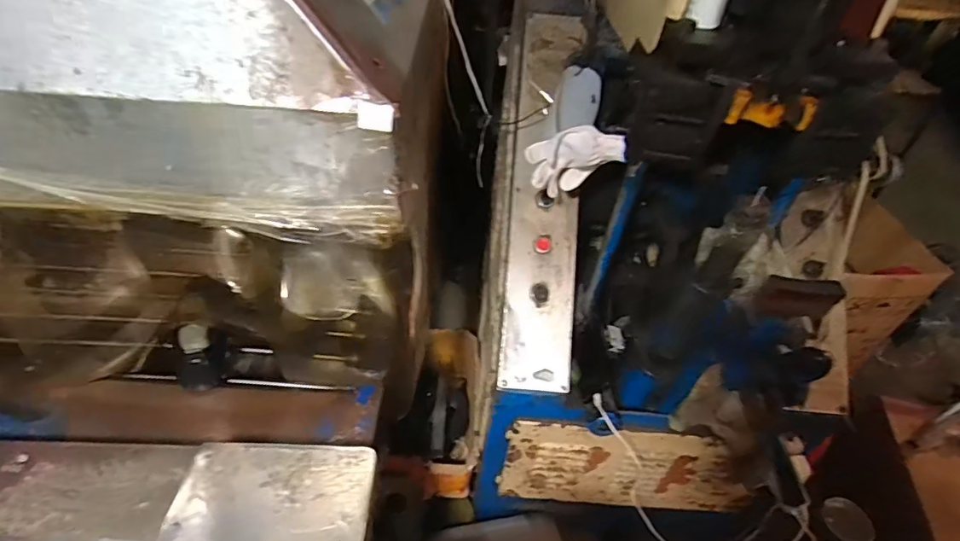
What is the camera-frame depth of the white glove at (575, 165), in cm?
81.2
